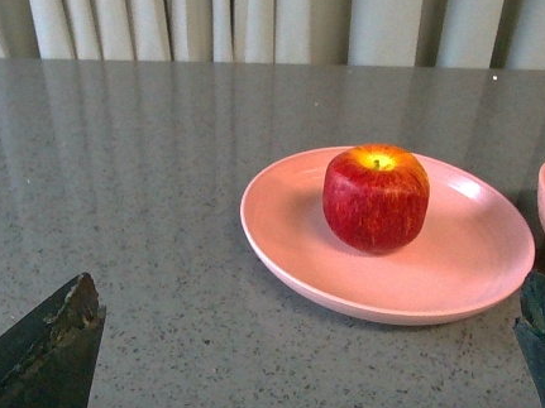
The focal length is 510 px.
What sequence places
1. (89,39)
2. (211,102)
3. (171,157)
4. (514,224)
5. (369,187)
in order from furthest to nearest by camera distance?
(89,39)
(211,102)
(171,157)
(514,224)
(369,187)

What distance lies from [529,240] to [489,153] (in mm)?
194

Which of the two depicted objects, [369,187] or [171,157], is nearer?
[369,187]

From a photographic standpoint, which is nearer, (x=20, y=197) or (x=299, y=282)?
(x=299, y=282)

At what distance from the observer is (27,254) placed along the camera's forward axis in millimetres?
340

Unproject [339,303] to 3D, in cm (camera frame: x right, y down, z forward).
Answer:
(3.6, 5.3, 27.5)

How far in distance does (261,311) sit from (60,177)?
0.234 meters

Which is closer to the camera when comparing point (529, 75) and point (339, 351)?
point (339, 351)

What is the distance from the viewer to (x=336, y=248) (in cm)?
35.0

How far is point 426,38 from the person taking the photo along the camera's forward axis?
72.9 centimetres

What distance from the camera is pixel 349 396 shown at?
0.257 meters

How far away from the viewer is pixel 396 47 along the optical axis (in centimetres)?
70.9

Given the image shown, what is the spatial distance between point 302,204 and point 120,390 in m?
0.193

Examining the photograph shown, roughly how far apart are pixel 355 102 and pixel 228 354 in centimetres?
40.2

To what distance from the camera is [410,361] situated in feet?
0.905

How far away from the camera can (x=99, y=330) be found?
0.325 feet

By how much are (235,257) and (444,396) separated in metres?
0.152

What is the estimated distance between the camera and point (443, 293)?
1.032ft

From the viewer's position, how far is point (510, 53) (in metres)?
0.735

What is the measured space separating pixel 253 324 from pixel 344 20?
0.556 metres

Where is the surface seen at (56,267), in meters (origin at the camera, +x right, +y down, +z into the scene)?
(-0.142, 0.041, 0.329)

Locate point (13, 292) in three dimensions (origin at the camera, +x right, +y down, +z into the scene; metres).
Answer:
(-0.160, 0.055, 0.309)

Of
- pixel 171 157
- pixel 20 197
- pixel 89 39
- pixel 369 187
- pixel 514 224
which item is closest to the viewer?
pixel 369 187
